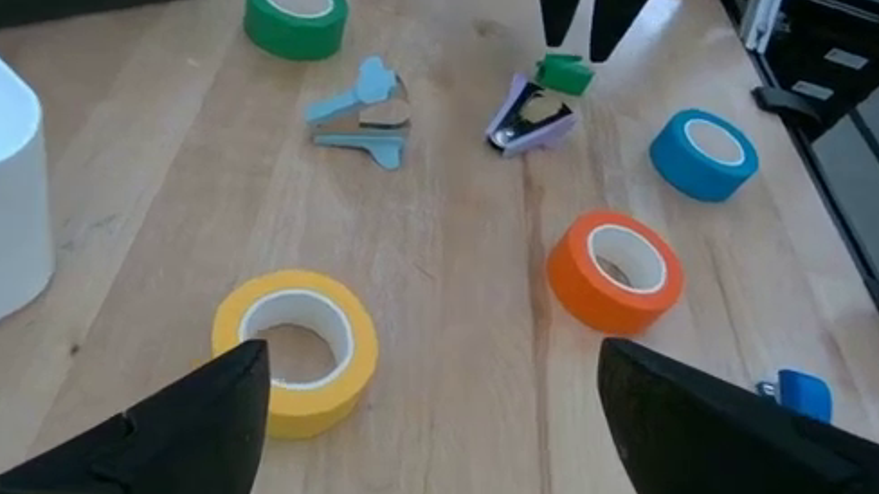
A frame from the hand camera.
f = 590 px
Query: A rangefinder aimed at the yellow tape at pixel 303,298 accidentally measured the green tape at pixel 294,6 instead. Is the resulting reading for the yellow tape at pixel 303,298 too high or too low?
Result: Too high
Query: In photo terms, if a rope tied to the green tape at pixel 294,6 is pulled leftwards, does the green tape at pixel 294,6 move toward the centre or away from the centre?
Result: Away from the centre
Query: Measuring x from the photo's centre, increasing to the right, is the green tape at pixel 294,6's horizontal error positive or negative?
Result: Negative
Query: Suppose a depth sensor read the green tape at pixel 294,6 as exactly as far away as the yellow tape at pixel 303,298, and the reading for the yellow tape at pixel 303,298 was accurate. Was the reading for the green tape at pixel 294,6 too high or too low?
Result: Too low
